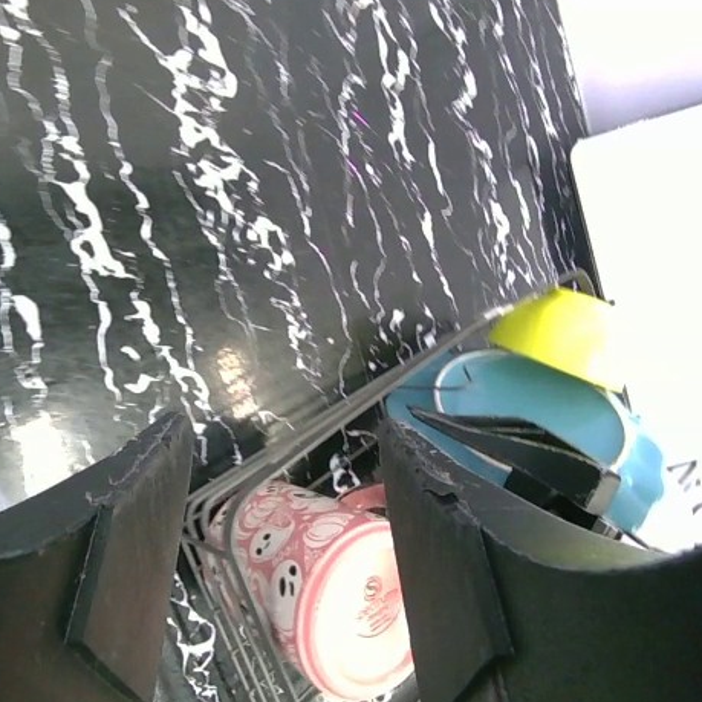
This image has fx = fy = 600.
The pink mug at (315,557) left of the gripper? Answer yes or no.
no
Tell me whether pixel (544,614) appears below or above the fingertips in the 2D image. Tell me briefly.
Pixel (544,614) appears below the fingertips in the 2D image.
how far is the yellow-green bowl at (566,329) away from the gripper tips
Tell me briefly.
About 14.9 inches.
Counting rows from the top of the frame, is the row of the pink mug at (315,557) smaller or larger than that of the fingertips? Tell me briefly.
The row number is larger for the pink mug at (315,557).
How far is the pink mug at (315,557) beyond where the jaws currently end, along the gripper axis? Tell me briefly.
About 1.1 inches, forward only.
